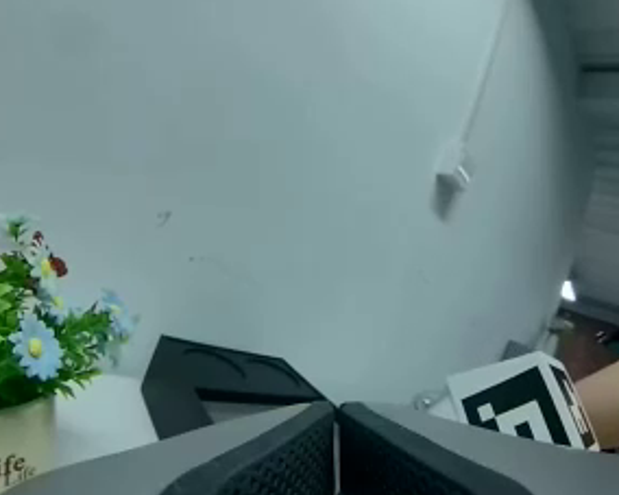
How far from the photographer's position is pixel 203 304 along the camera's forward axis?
0.451 m

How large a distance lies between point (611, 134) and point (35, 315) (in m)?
2.659

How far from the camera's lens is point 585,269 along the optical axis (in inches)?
130.54

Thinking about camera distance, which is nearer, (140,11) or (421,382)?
(140,11)

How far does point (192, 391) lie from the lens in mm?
291

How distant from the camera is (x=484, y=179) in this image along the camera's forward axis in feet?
2.806

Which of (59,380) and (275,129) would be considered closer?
(59,380)

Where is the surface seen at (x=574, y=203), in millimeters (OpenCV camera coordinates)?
(1584, -260, 1636)

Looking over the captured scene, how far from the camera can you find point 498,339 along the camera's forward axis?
4.069 ft

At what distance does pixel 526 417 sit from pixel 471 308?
3.108 feet

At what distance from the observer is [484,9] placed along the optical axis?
698mm

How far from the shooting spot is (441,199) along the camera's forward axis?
74.1 centimetres

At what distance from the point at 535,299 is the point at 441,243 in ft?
3.705

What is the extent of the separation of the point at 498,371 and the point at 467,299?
87.8 centimetres

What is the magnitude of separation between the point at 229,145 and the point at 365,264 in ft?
1.129

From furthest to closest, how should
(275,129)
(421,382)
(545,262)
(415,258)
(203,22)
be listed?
(545,262) → (421,382) → (415,258) → (275,129) → (203,22)

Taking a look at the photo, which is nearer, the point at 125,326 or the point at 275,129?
the point at 125,326

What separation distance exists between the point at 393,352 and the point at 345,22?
0.703 m

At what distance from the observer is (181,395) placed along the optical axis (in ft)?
0.963

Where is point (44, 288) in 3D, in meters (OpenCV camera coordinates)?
(-0.160, 0.025, 0.170)

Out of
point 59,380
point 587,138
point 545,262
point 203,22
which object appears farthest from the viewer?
point 587,138

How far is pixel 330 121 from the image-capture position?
0.509m

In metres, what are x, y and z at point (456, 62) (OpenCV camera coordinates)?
(0.341, -0.434, 0.667)
